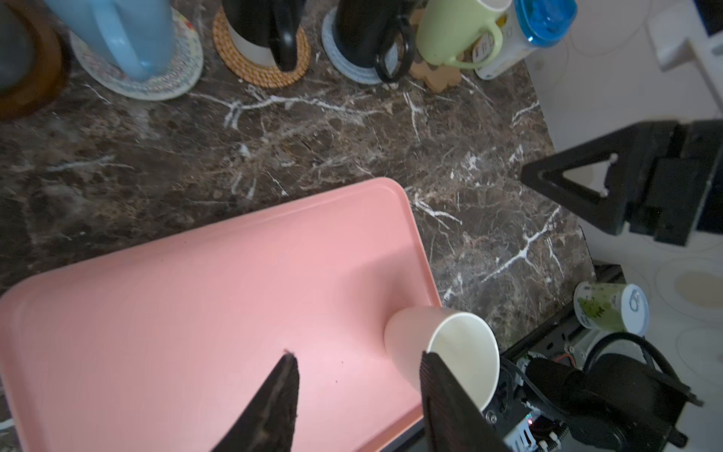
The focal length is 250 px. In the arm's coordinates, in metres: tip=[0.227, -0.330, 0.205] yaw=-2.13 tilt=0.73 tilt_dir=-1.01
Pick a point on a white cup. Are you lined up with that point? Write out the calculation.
White cup: at (453, 333)
Going straight down, the gripper lands at: (289, 311)
Error right in the image ≈ 0.160 m
Error up in the image ≈ -0.022 m
Image right, in the arm's axes = (cos(yaw), sin(yaw)) = (cos(-2.13), sin(-2.13)) = (-0.531, -0.848)
Image up, in the arm's axes = (-sin(yaw), cos(yaw)) = (0.848, -0.531)
Move = error right * image right + error up * image up = 0.160 * (-0.531, -0.848) + (-0.022) * (0.848, -0.531) = (-0.104, -0.124) m
Goal = tip + move = (0.227, -0.330) + (-0.104, -0.124) = (0.123, -0.454) m
Length of the move = sqrt((-0.104)^2 + (-0.124)^2) = 0.162 m
Lined up (within 0.02 m)? 0.162 >= 0.02, so no
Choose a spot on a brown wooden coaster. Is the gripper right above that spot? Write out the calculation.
Brown wooden coaster: at (267, 77)
Going straight down, the gripper lands at: (289, 311)
Error right in the image ≈ -0.036 m
Error up in the image ≈ 0.245 m
Image right, in the arm's axes = (cos(yaw), sin(yaw)) = (cos(-2.13), sin(-2.13)) = (-0.531, -0.848)
Image up, in the arm's axes = (-sin(yaw), cos(yaw)) = (0.848, -0.531)
Move = error right * image right + error up * image up = -0.036 * (-0.531, -0.848) + 0.245 * (0.848, -0.531) = (0.227, -0.100) m
Goal = tip + move = (0.227, -0.330) + (0.227, -0.100) = (0.454, -0.430) m
Length of the move = sqrt(0.227^2 + (-0.100)^2) = 0.248 m
Lined up (within 0.02 m)? 0.248 >= 0.02, so no
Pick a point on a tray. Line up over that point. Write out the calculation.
Tray: at (147, 336)
Going straight down, the gripper lands at: (289, 311)
Error right in the image ≈ -0.123 m
Error up in the image ≈ -0.014 m
Image right, in the arm's axes = (cos(yaw), sin(yaw)) = (cos(-2.13), sin(-2.13)) = (-0.531, -0.848)
Image up, in the arm's axes = (-sin(yaw), cos(yaw)) = (0.848, -0.531)
Move = error right * image right + error up * image up = -0.123 * (-0.531, -0.848) + (-0.014) * (0.848, -0.531) = (0.053, 0.112) m
Goal = tip + move = (0.227, -0.330) + (0.053, 0.112) = (0.280, -0.218) m
Length of the move = sqrt(0.053^2 + 0.112^2) = 0.124 m
Lined up before moving (within 0.02 m)? 0.124 >= 0.02, so no
